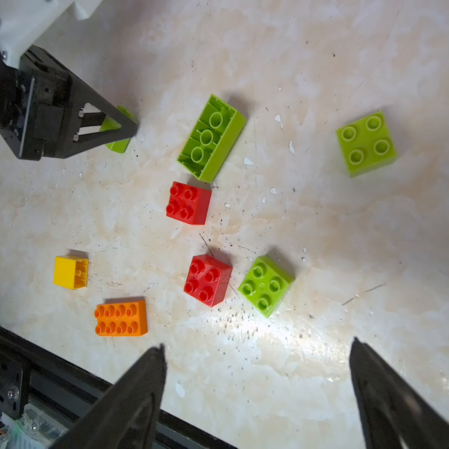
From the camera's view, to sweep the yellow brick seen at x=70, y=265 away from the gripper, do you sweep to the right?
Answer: No.
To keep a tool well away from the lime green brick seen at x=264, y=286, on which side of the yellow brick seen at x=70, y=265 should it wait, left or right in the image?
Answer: Left.
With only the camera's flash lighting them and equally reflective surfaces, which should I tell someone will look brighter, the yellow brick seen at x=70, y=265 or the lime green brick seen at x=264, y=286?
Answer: The lime green brick.
